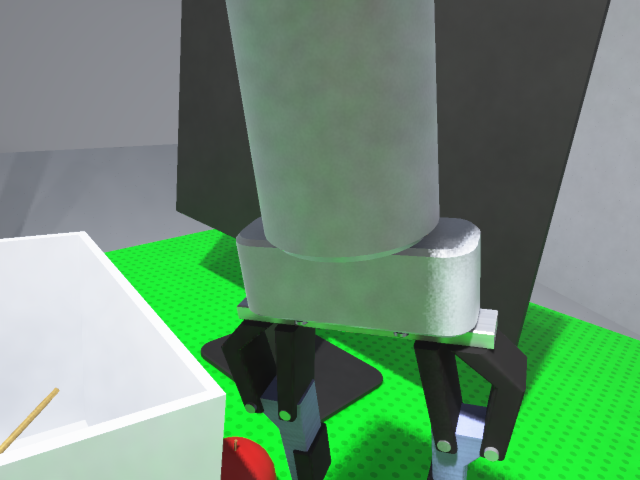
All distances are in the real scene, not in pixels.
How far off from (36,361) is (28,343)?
2.3cm

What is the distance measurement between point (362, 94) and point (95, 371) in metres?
0.480

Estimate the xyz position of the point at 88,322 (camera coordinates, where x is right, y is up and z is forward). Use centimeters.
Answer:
(-22.8, -8.1, 51.2)

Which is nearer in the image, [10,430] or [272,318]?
[272,318]

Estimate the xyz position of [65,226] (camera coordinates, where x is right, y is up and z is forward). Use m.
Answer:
(-1.429, 0.076, 2.919)

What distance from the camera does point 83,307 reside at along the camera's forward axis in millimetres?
522

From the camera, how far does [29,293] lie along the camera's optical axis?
0.496m

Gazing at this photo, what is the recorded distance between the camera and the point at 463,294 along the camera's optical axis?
148 mm

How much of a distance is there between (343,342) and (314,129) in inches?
27.83

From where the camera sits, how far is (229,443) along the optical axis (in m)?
0.468

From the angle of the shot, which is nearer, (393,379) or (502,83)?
(502,83)

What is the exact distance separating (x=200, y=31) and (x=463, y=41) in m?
0.409

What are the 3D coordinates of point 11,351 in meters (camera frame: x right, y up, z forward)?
(-0.299, -0.108, 0.503)

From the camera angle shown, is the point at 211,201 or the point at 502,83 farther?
the point at 211,201

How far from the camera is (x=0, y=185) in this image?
3.519 metres

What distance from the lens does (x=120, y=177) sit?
409.5 centimetres

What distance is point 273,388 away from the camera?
20.6 cm

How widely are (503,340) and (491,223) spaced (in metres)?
0.341

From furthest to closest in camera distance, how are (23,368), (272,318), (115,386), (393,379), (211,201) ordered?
1. (211,201)
2. (393,379)
3. (23,368)
4. (115,386)
5. (272,318)

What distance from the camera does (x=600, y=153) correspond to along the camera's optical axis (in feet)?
8.443

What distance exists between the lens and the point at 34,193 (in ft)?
11.274

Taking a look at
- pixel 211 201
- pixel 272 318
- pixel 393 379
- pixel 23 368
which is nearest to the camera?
pixel 272 318

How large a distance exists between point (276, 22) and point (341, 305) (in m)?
0.084
